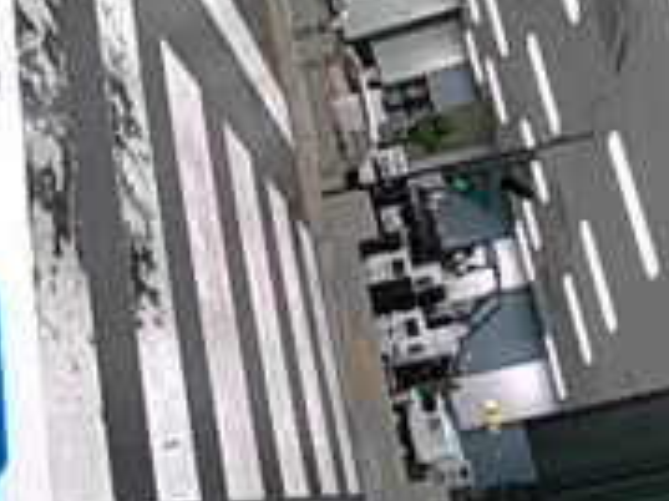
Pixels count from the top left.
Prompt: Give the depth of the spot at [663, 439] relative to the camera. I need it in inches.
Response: 63.3 inches.

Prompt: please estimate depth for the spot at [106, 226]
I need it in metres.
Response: 2.777 metres.

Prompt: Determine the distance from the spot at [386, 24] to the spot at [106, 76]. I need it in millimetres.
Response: 5410 millimetres.

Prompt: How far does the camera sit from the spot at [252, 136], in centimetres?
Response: 564.9 centimetres.

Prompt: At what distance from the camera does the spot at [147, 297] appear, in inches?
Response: 117.4 inches.

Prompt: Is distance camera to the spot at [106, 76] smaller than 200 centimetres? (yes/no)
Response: No.

